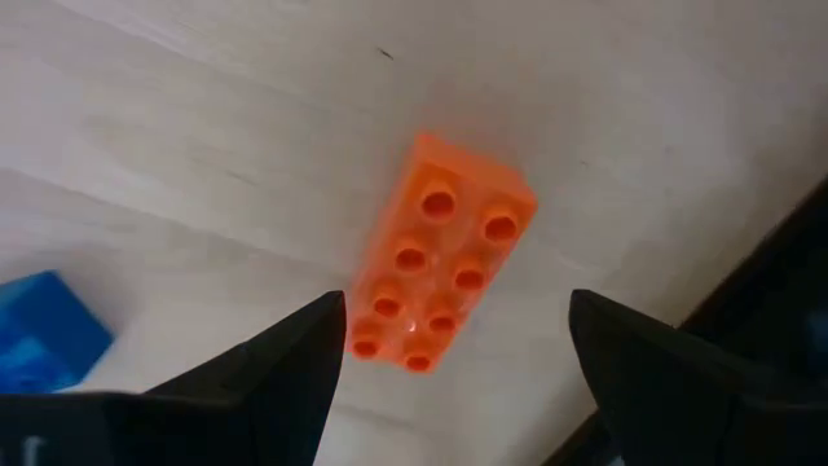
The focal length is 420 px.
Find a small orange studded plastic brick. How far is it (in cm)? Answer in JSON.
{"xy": [458, 214], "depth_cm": 10.6}
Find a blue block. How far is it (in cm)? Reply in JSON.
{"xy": [56, 338], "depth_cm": 13.6}
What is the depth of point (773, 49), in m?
0.10
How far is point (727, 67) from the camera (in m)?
0.11
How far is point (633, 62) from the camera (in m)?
0.11
